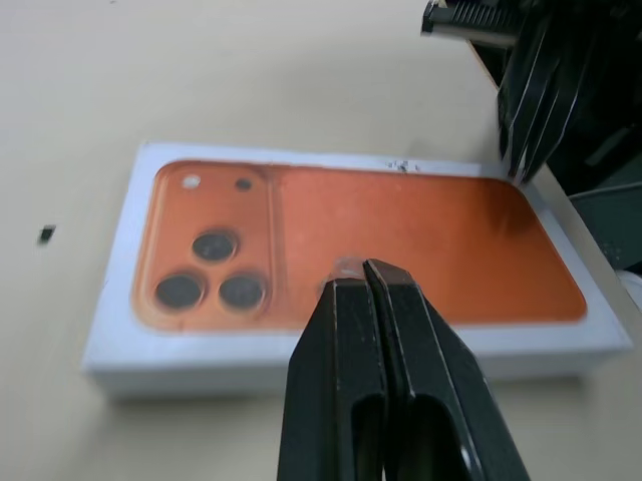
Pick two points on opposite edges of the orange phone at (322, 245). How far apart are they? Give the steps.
Physical span ≈ 15.3 cm
Edges: (142, 245), (552, 245)
Apparent span = 552 − 142 = 410 px
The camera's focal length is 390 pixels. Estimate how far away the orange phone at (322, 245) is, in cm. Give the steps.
Distance = focal length × physical span / apparent span = 390 × 15.3 / 410 = 14.6 cm
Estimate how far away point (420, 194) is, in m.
0.157
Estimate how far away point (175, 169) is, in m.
0.149
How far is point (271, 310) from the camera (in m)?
0.120
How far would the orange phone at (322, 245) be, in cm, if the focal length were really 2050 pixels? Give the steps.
Distance = focal length × physical span / apparent span = 2050 × 15.3 / 410 = 76.5 cm
